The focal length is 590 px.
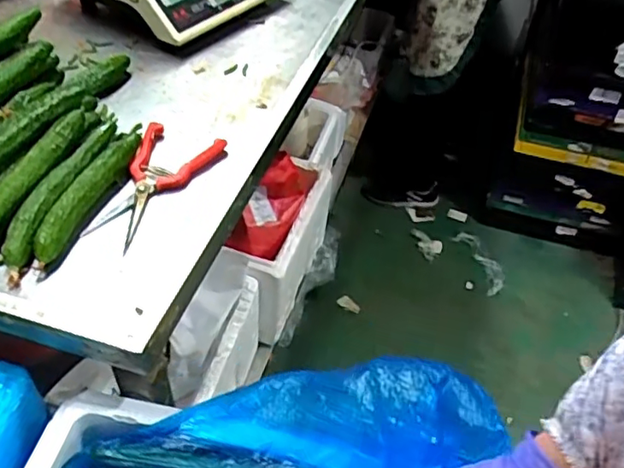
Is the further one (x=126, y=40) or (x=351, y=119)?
(x=351, y=119)

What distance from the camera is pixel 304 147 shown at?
5.321 feet

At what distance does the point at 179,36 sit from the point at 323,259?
0.784 metres

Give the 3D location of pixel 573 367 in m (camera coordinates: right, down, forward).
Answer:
(0.688, 0.353, 1.543)

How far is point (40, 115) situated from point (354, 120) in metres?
1.144

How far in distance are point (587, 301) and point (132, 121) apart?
4.448 ft

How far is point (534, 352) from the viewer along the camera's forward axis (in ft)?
5.196

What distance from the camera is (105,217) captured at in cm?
66.7

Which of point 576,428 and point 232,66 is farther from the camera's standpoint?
point 232,66

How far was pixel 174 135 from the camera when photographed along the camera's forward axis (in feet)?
2.609

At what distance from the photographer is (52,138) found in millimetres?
677

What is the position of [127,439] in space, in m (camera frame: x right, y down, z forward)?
(-0.172, 0.192, 0.547)

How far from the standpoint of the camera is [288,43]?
39.23 inches

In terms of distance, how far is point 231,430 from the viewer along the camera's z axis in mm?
556

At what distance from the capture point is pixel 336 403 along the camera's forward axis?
525mm

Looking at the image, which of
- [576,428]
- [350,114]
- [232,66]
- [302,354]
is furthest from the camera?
[350,114]

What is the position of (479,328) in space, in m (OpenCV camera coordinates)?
(0.465, 0.262, 1.622)

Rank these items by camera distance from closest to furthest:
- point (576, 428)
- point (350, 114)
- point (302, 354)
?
1. point (576, 428)
2. point (302, 354)
3. point (350, 114)

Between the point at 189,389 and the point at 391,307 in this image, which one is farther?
the point at 391,307

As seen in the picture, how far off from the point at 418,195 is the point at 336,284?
0.439 m

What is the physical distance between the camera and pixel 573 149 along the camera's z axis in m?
1.561

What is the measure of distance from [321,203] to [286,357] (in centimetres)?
42.7

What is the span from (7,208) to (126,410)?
249 millimetres
